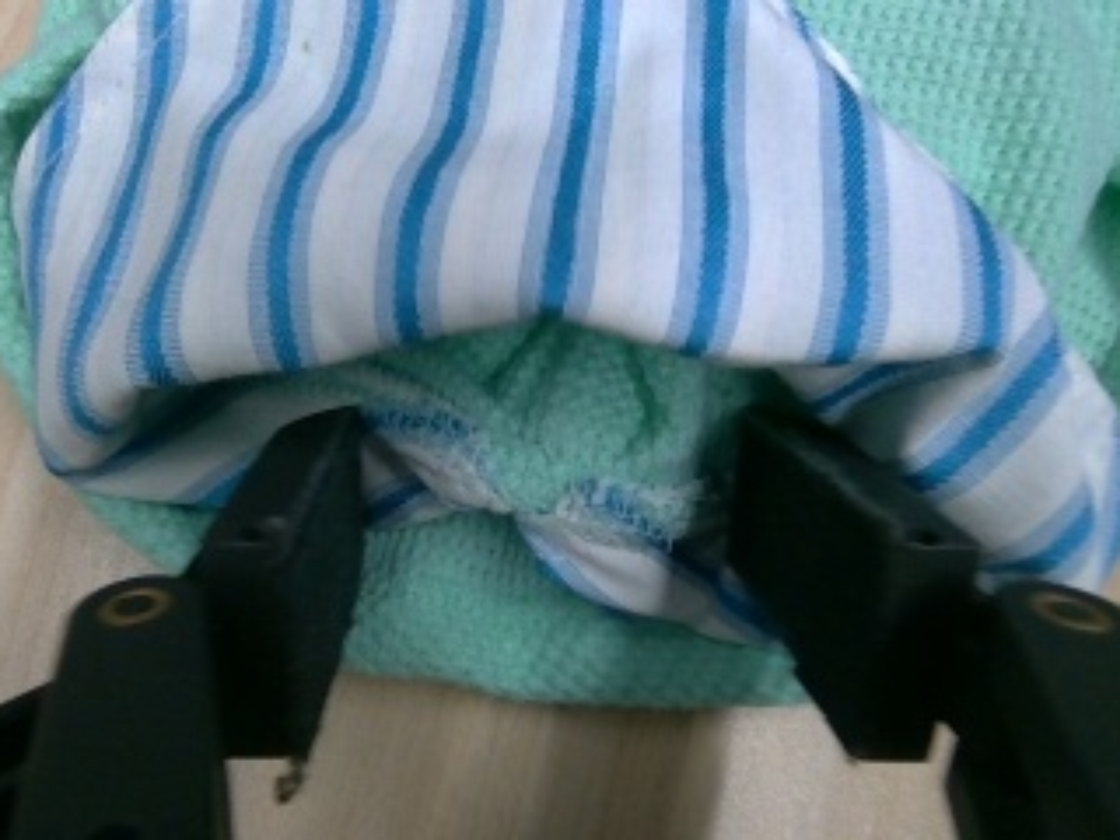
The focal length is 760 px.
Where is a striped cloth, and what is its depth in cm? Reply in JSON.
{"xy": [330, 183], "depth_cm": 7.9}
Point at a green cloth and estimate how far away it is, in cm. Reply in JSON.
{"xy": [1037, 89], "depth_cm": 8.6}
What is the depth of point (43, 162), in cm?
9.3
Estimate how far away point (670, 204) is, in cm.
7.3
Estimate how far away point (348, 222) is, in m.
0.077
